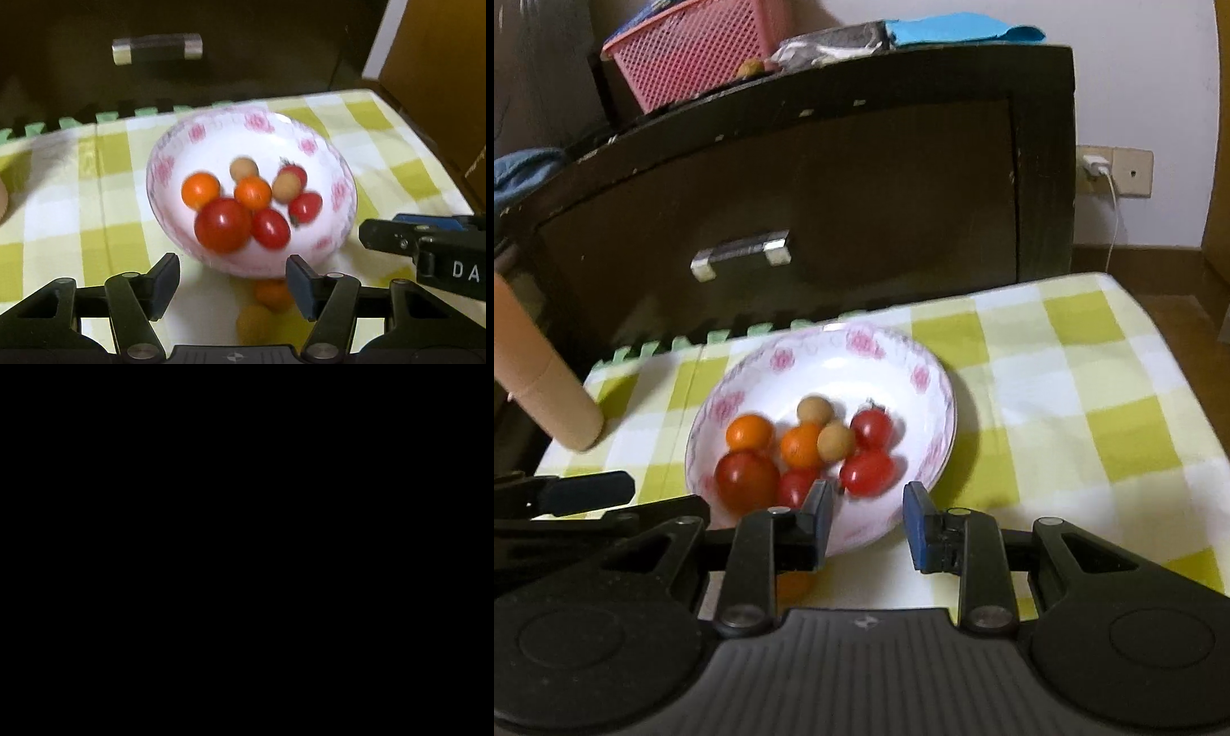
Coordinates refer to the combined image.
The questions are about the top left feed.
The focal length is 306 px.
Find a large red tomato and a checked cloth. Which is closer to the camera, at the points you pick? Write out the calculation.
Large red tomato: pixel (221, 225), depth: about 20.7 cm
Checked cloth: pixel (64, 201), depth: about 24.4 cm
Compare the depths: 20.7 < 24.4
Closer: large red tomato
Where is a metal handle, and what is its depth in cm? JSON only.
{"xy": [157, 48], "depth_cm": 26.1}
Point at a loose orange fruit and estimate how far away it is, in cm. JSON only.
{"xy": [272, 292], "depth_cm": 20.2}
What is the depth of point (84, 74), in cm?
27.3
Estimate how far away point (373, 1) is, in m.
0.281
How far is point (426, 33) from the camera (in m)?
0.635
